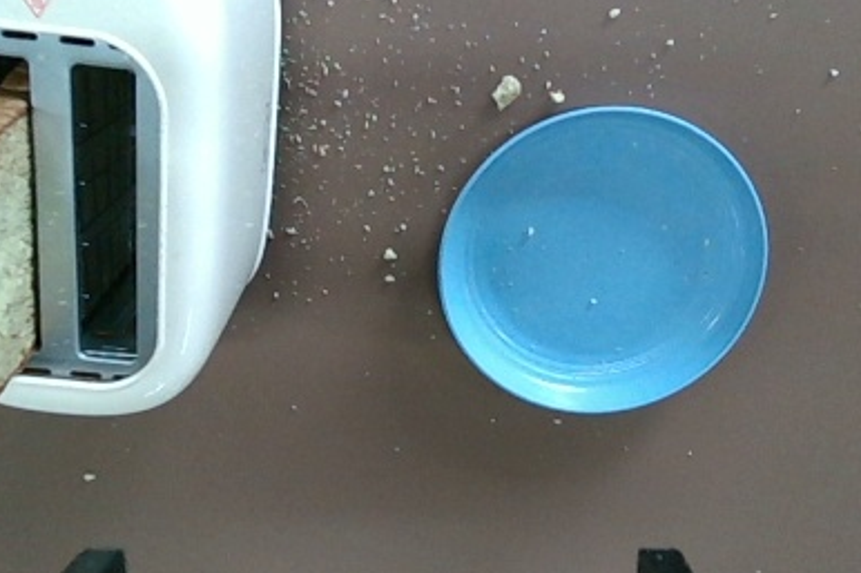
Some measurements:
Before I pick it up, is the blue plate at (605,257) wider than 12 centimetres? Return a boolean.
True
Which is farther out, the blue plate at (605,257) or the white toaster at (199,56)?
The blue plate.
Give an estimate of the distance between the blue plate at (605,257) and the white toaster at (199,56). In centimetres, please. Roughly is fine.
29 centimetres.
